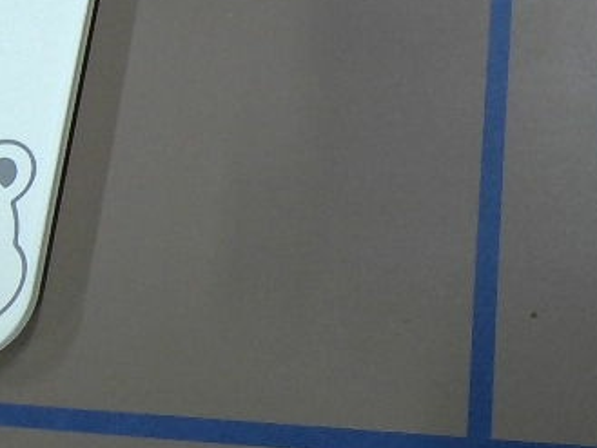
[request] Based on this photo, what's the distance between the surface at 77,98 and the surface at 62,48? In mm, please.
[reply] The distance from the surface at 77,98 to the surface at 62,48 is 31 millimetres.
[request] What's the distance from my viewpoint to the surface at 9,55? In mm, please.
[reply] The z-distance from the camera to the surface at 9,55 is 449 millimetres.
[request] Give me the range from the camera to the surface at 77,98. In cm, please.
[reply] The estimated depth of the surface at 77,98 from the camera is 43.3 centimetres.
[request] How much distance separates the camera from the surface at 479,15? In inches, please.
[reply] In this image, the depth of the surface at 479,15 is roughly 15.3 inches.
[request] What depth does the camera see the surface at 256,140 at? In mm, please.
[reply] Seen from the camera, the surface at 256,140 lies at a depth of 401 millimetres.
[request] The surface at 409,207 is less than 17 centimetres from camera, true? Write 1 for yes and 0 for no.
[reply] 0
